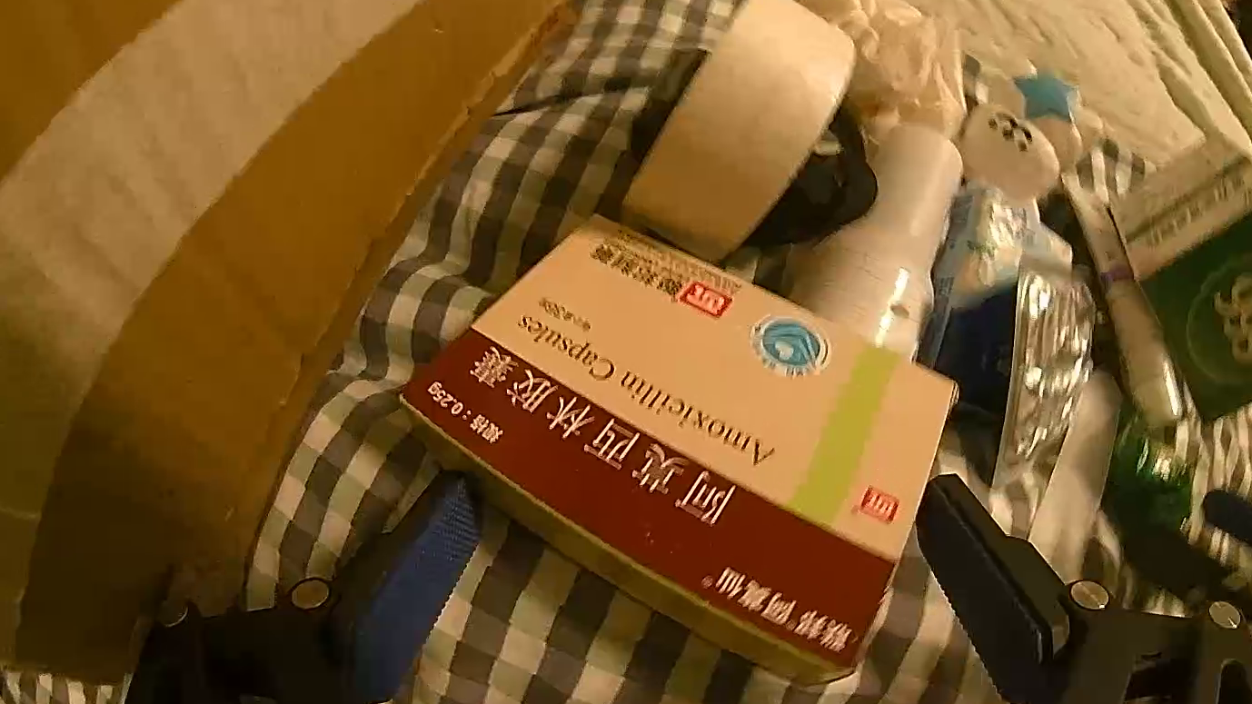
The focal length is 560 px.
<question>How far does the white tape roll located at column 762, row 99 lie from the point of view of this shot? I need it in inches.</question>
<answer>Approximately 4.6in.</answer>
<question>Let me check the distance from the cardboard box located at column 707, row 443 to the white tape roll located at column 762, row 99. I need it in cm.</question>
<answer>Approximately 7.5cm.</answer>
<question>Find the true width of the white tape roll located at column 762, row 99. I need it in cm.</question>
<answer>Approximately 3.1cm.</answer>
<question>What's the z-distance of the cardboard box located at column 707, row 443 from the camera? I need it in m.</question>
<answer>Approximately 0.106m.</answer>
